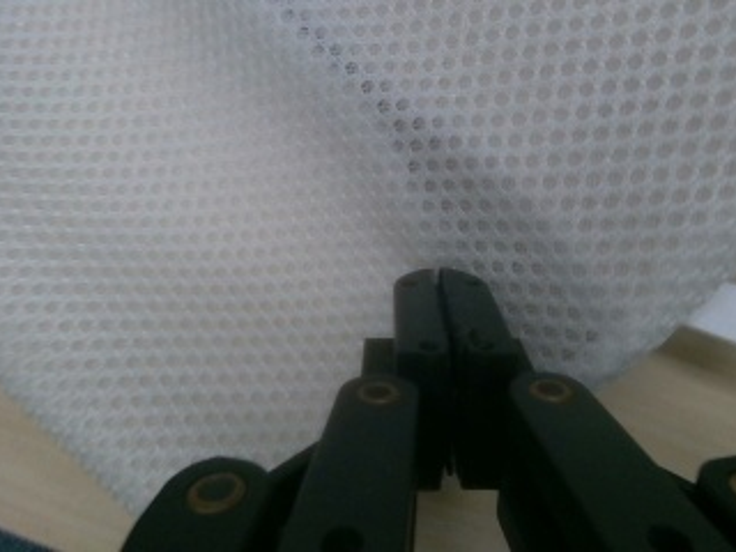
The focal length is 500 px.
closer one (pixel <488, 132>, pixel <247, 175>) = Pixel <488, 132>.
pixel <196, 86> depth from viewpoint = 13.3 cm.
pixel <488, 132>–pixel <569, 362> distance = 4.9 cm.
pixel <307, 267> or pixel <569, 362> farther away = Pixel <307, 267>.
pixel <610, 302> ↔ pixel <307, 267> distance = 6.7 cm.
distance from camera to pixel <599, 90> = 9.5 cm.
